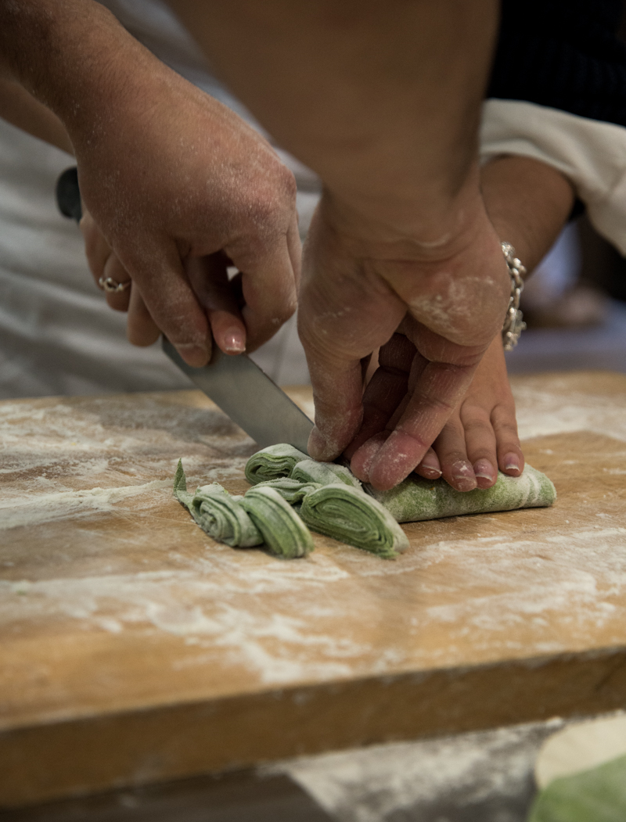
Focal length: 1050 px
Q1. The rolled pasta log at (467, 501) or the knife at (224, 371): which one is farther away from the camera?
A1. knife

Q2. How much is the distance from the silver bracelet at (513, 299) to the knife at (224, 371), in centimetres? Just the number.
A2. 17.6

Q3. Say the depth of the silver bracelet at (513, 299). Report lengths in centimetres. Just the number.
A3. 62.4

